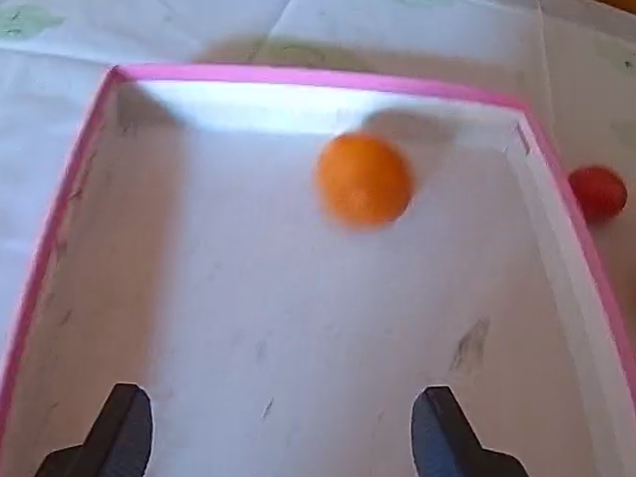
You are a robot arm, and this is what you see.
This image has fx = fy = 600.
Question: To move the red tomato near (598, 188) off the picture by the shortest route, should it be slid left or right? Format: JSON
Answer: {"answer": "right"}

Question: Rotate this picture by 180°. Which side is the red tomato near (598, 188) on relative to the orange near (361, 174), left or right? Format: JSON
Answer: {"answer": "left"}

